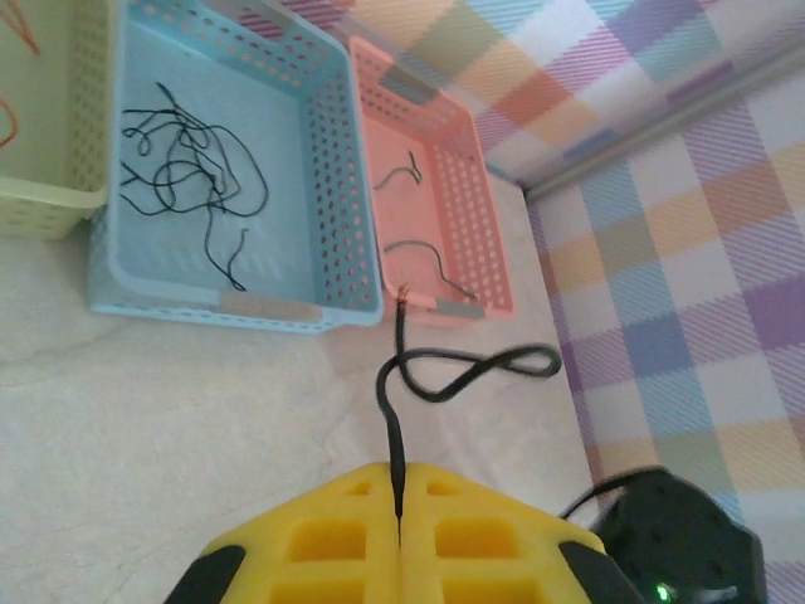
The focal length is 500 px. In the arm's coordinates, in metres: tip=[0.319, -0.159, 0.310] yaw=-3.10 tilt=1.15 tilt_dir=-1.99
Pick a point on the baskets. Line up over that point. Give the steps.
Baskets: pixel (227, 308)
Spot straight below the gripper: (28, 548)
Error right in the image ≈ 0.049 m
Error up in the image ≈ 0.135 m
Image right, in the arm's axes = (cos(yaw), sin(yaw)) = (cos(-3.10), sin(-3.10)) = (-0.999, -0.042)
Image up, in the arm's axes = (-sin(yaw), cos(yaw)) = (0.042, -0.999)
Move = error right × image right + error up × image up = 0.049 × (-0.999, -0.042) + 0.135 × (0.042, -0.999) = (-0.043, -0.137) m
New position = tip + move = (0.319, -0.159) + (-0.043, -0.137) = (0.276, -0.296) m
Distance to move = √((-0.043)² + (-0.137)²) = 0.144 m
Lined up to begin with (within 0.02 m)? 0.144 ≥ 0.02, so no
